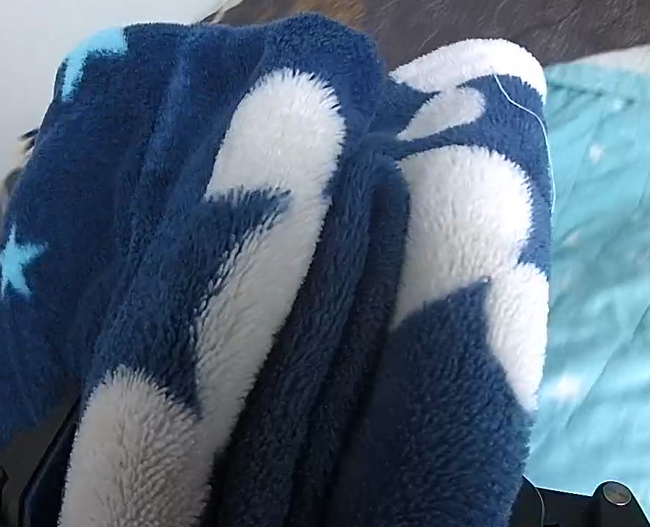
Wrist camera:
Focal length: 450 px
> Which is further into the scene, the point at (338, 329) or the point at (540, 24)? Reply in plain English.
Of the point at (338, 329) and the point at (540, 24), the more distant from the viewpoint is the point at (540, 24).
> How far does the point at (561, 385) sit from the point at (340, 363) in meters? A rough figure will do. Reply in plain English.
From the point at (340, 363) to the point at (561, 385) it is 0.29 m.
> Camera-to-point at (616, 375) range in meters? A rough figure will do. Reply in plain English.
The camera depth at the point at (616, 375) is 0.28 m.
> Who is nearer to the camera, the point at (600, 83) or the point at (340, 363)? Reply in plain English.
Of the point at (600, 83) and the point at (340, 363), the camera is closer to the point at (340, 363).
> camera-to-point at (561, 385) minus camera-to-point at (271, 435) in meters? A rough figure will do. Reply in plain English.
Along the optical axis, the point at (561, 385) is offset behind the point at (271, 435) by 0.23 m.
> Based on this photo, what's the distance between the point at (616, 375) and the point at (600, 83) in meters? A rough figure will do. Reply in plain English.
The estimated distance from the point at (600, 83) to the point at (616, 375) is 0.39 m.
